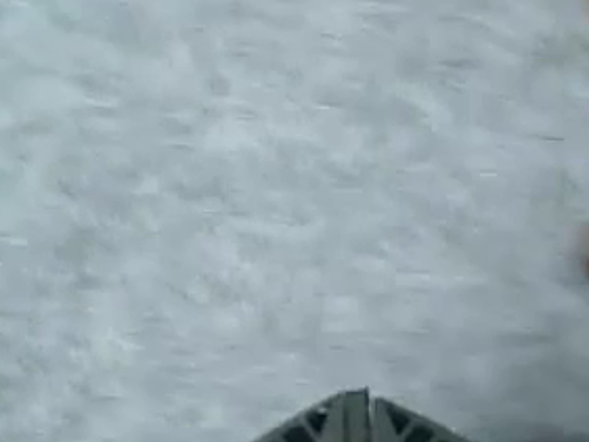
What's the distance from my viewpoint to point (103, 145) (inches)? 11.0 inches
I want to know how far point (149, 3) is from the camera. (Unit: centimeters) 30.7 centimeters
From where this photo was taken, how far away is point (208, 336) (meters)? 0.245 meters
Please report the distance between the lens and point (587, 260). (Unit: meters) 0.249 meters
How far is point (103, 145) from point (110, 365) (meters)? 0.068 meters
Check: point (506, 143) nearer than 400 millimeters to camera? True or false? true
